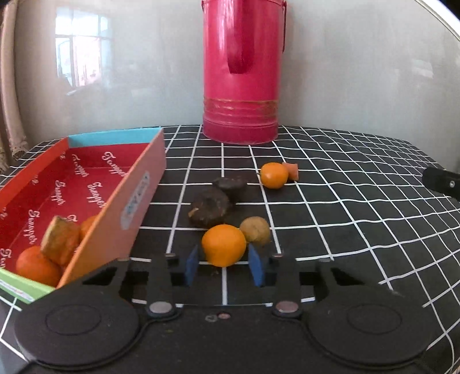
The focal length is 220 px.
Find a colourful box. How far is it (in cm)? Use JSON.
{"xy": [107, 174], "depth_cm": 26.6}
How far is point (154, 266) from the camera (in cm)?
8.4
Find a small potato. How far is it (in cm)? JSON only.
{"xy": [254, 227], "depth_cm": 16.1}
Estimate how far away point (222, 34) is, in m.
0.263
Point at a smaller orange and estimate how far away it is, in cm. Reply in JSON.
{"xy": [273, 174], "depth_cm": 23.4}
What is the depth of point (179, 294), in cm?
13.7
